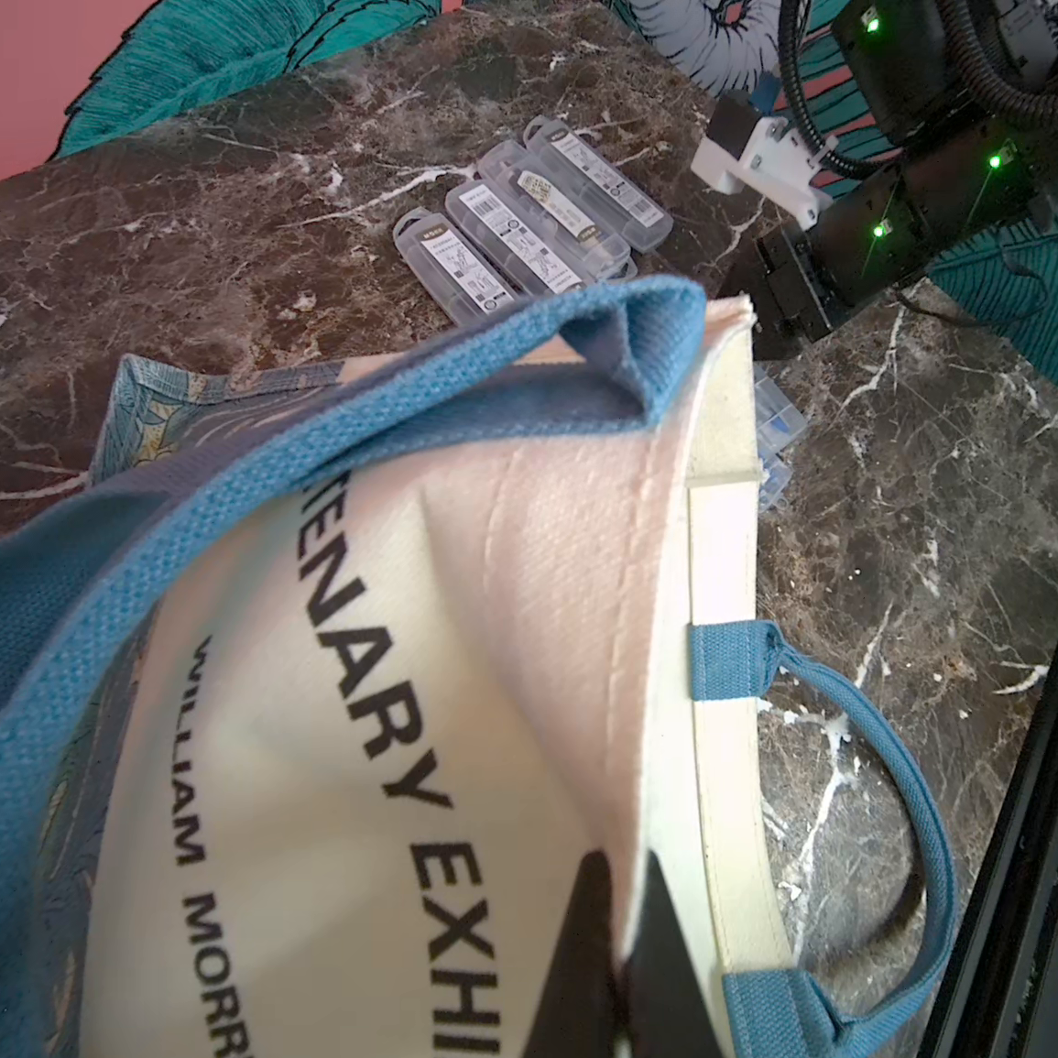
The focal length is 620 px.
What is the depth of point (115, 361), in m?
0.356
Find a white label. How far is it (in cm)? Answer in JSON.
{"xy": [571, 147], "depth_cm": 50.9}
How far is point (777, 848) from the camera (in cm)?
34.6
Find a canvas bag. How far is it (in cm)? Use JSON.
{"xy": [534, 497], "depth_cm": 10.2}
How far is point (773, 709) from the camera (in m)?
0.378
